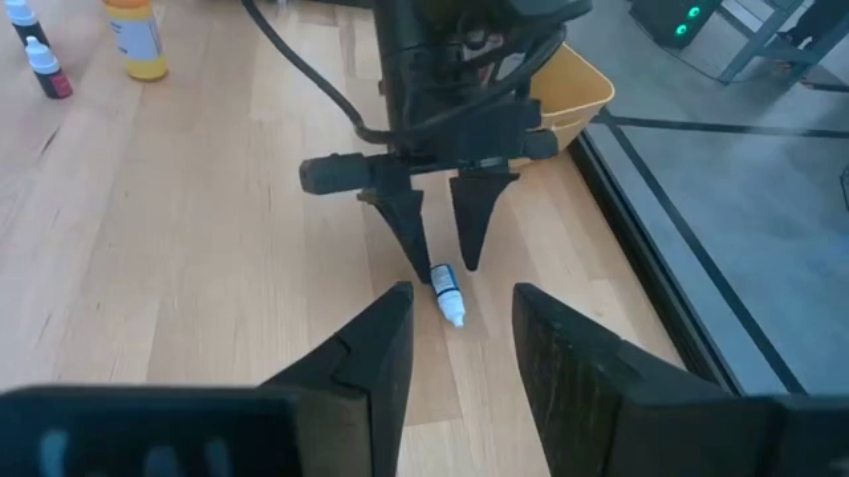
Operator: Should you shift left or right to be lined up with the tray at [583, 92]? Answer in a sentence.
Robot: Compared with the jaws, the tray at [583, 92] is off to the right.
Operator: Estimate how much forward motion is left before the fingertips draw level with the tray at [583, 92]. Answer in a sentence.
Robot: Only counting the approach direction, the tray at [583, 92] is forward of the fingertip plane by 383 mm.
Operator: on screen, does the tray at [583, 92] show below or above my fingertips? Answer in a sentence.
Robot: In the photo, the tray at [583, 92] is above the fingertips.
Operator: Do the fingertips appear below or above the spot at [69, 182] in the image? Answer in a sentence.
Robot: The fingertips appear below the spot at [69, 182] in the image.
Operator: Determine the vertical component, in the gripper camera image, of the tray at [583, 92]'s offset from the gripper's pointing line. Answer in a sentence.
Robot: The tool-frame vertical offset from the gripper line to the tray at [583, 92] comes out to 38 mm up.
